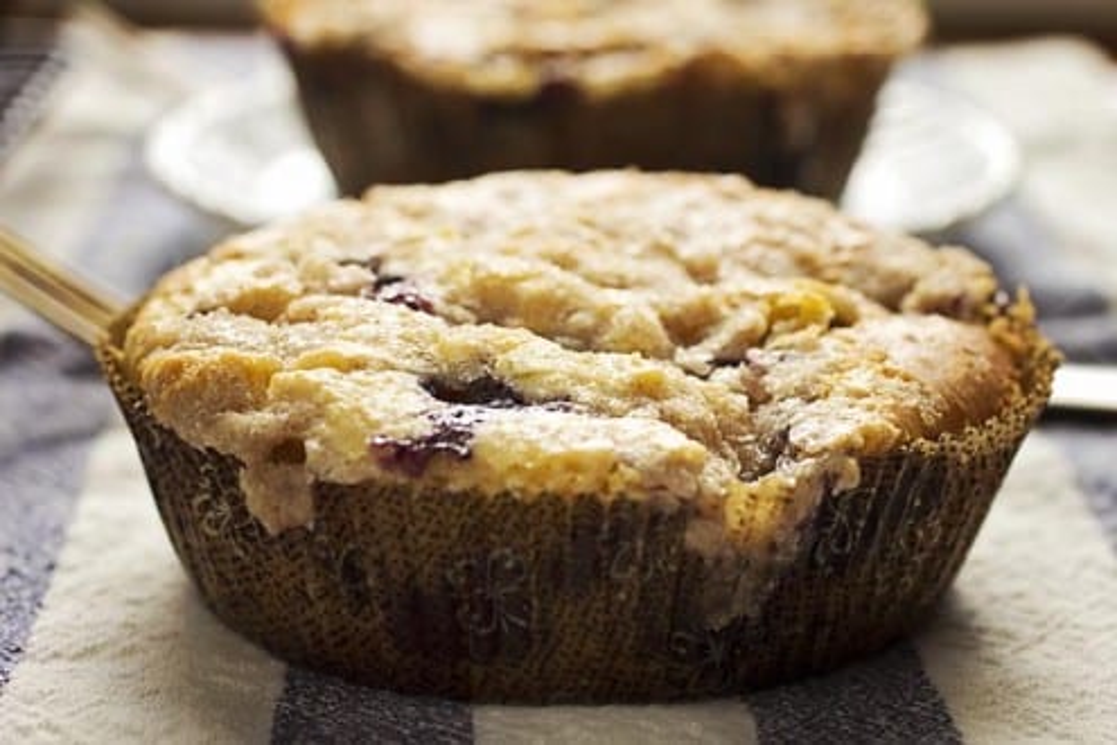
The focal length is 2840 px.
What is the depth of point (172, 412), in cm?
46.0
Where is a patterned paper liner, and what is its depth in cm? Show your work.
Pixel: (574, 572)
Edge pixels: (195, 579), (960, 565)
Size in pixels = sqrt((960 - 195)^2 + (579 - 565)^2) = 765 px
Real size ≈ 12.4 cm
Depth = focal length * real size / size in pixels = 2840 * 12.4 / 765 = 46.0 cm
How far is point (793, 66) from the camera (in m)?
0.664
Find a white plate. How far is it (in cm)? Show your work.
Pixel: (289, 174)
Edge pixels: (147, 154), (1014, 161)
Size in pixels = sqrt((1014 - 147)^2 + (161 - 154)^2) = 867 px
Real size ≈ 21.9 cm
Depth = focal length * real size / size in pixels = 2840 * 21.9 / 867 = 71.7 cm
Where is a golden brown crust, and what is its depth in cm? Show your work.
Pixel: (574, 342)
Edge pixels: (127, 348), (1021, 348)
Size in pixels = 1021 - 127 = 894 px
Real size ≈ 15.2 cm
Depth = focal length * real size / size in pixels = 2840 * 15.2 / 894 = 48.3 cm
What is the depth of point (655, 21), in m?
0.686
